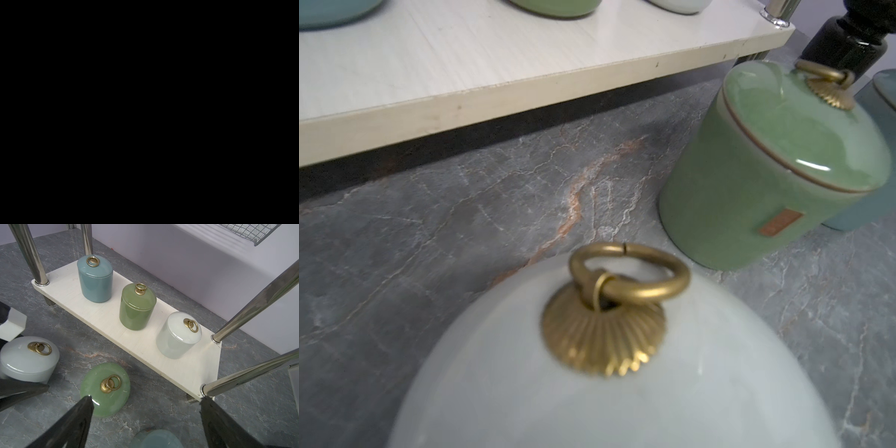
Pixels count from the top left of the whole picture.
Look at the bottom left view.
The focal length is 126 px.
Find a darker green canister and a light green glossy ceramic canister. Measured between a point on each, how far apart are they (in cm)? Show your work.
Darker green canister: at (137, 309), depth ≈ 25.0 cm
Light green glossy ceramic canister: at (105, 388), depth ≈ 19.9 cm
Gap across the image ≈ 13.4 cm
Depth gap = 25.0 − 19.9 = 5.1 cm
Distance = √(gap across the image² + depth gap²) = √(13.4² + 5.1²) = 14.3 cm
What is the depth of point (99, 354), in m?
0.324
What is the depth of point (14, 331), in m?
0.159
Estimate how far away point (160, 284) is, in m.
0.563
